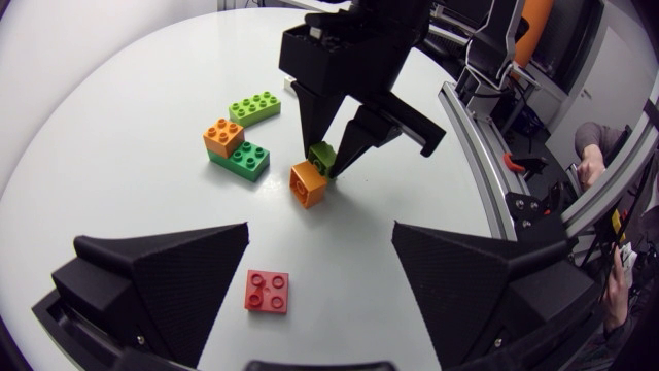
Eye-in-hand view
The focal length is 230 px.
greater camera distance (point x=483, y=218, the red brick at pixel x=267, y=291):
point x=483, y=218
lens-to-point x=236, y=261 distance:
95 millimeters
point-to-point distance point x=236, y=261–the red brick at pixel x=267, y=291:
75 millimeters
point x=176, y=205 / point x=287, y=335 distance:
160 millimeters
camera-to-point x=490, y=196 distance:
246 millimeters
depth at point x=237, y=277:
171 millimeters
